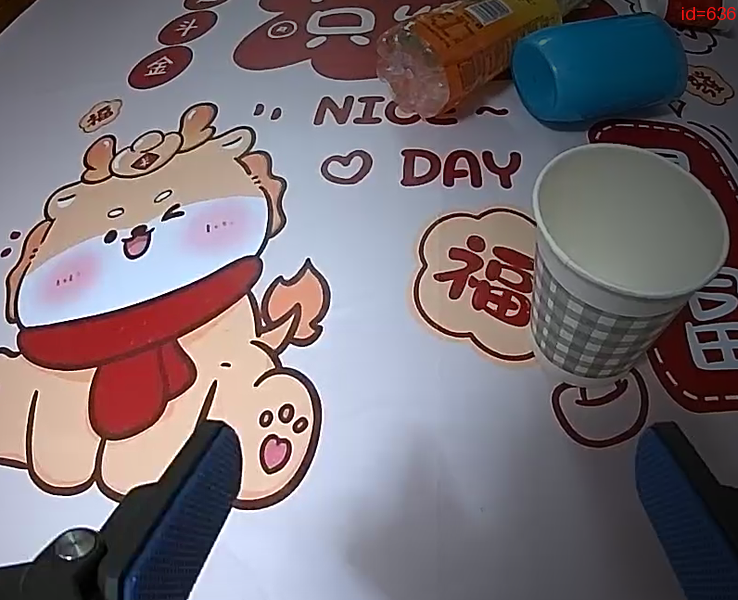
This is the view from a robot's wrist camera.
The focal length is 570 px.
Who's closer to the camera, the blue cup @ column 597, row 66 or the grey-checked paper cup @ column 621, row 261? The grey-checked paper cup
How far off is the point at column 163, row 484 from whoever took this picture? Around 0.093 m
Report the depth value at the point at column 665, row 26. Around 0.300 m
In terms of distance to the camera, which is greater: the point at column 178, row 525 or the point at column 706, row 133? The point at column 706, row 133
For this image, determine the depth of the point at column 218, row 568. Around 0.204 m
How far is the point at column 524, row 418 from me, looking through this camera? Around 0.230 m
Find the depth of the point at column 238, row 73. Around 0.400 m
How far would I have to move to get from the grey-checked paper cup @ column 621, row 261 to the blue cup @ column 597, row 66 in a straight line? Around 0.153 m
